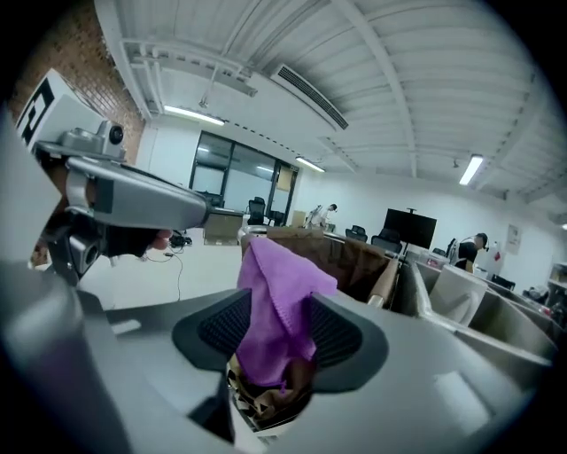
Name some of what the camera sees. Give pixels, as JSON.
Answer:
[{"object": "cloth", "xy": [275, 302]}]

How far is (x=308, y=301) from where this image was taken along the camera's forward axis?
0.091 meters

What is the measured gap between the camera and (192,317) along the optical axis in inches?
1.80

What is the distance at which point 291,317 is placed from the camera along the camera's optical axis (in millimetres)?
92

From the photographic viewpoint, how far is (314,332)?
0.076 meters

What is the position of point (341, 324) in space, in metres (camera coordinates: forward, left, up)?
(0.056, -0.030, -0.055)

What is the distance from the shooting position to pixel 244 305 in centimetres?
8.0

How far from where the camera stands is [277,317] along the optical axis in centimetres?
9.4

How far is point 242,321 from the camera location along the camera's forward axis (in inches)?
3.03

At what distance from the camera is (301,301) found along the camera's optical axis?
0.306 ft

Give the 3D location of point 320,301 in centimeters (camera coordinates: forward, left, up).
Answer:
(7.3, -2.3, -5.1)
